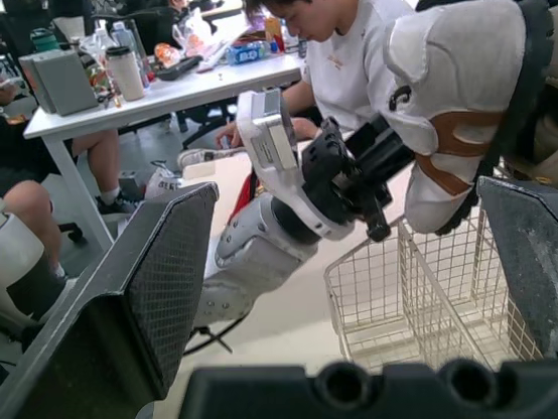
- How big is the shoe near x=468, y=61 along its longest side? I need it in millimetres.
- roughly 115 mm
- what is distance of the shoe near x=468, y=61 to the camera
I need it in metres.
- roughly 0.170 m
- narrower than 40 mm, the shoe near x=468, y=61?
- no
